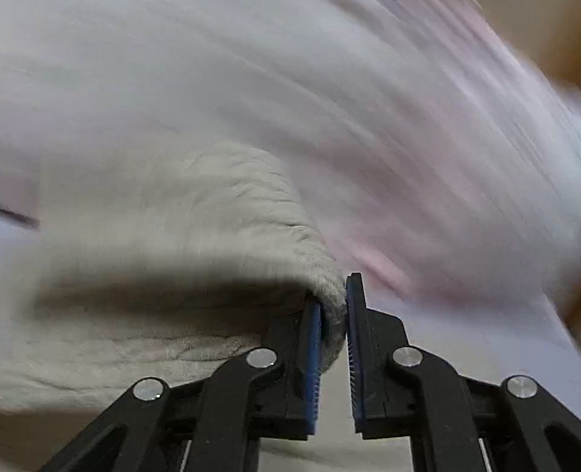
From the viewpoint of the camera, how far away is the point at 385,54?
12.46 inches

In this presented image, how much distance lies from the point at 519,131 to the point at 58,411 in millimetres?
502

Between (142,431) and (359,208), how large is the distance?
13.62 inches

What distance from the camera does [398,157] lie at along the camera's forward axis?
380mm

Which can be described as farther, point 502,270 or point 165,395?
point 502,270

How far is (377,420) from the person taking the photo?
68 mm

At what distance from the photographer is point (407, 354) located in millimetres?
78

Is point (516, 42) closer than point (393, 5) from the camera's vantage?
No

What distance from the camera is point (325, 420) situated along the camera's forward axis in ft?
0.855

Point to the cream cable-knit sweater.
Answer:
[170, 235]

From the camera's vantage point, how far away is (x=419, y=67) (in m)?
0.344

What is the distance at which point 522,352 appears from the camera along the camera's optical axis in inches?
17.33

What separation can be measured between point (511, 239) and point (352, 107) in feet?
0.908

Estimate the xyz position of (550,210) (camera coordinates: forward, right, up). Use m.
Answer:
(0.406, 0.346, 0.026)

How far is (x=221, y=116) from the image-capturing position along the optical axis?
28.3 cm

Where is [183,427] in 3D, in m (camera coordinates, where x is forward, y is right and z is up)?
(0.070, -0.024, -0.042)

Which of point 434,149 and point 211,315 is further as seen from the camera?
point 434,149

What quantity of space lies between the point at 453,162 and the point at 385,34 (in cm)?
16.6
